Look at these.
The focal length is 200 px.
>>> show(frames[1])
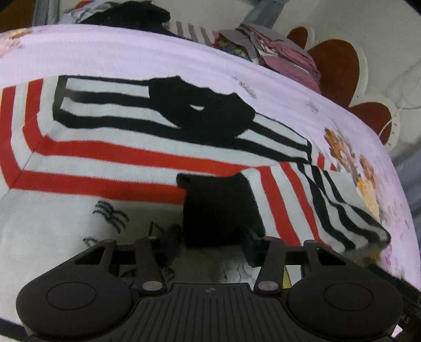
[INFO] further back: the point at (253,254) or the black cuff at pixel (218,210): the black cuff at pixel (218,210)
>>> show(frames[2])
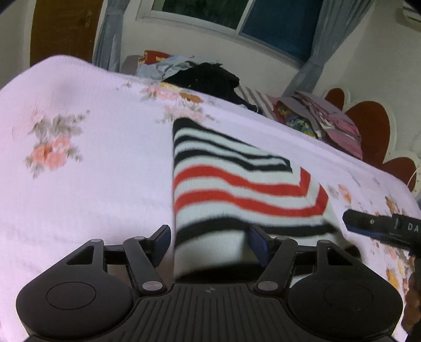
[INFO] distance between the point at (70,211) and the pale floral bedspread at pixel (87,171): 5.7 centimetres
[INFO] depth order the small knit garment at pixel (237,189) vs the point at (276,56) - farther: the point at (276,56)
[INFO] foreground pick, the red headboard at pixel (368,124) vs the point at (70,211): the point at (70,211)
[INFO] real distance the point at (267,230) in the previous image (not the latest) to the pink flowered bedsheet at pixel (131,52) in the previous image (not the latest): 32.6 centimetres
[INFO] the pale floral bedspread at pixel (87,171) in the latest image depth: 19.6 centimetres
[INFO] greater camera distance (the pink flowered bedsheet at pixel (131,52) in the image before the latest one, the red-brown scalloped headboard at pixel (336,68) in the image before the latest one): the red-brown scalloped headboard
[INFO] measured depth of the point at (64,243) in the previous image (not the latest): 11.2 centimetres
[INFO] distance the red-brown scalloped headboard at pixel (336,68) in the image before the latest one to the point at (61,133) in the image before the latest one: 151.2 centimetres
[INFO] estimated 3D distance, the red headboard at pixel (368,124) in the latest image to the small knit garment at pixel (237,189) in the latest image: 170.7 centimetres
